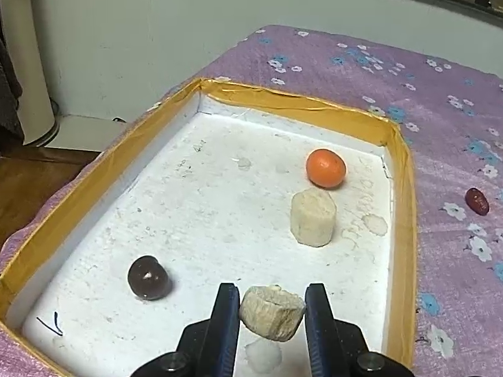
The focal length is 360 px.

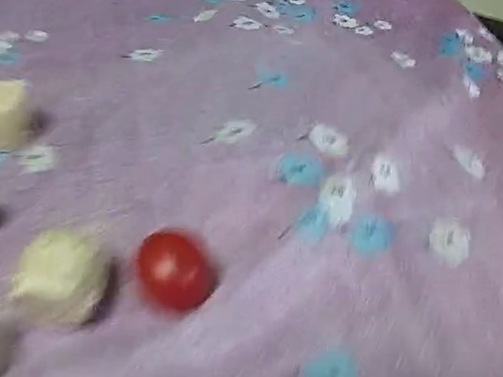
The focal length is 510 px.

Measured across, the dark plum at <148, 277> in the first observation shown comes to 2.8 centimeters.
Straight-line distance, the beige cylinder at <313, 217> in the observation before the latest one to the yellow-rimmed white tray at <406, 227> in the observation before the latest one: 6.8 centimeters.
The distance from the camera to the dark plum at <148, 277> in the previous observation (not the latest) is 19.7 centimeters.
